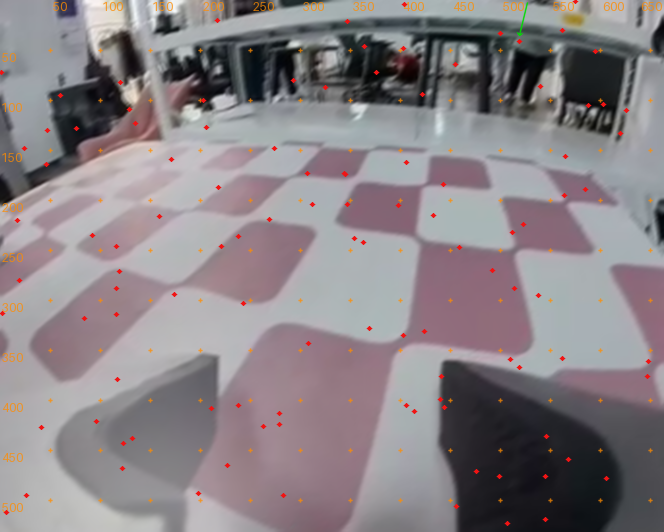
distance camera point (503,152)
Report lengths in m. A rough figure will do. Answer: about 0.8 metres
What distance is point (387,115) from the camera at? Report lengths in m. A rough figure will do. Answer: about 1.1 metres
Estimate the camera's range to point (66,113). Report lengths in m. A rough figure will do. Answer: about 2.5 metres
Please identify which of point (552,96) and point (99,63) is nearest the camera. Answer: point (99,63)
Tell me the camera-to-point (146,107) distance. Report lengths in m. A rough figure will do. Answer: about 1.7 metres
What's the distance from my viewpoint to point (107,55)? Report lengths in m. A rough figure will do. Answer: about 2.9 metres
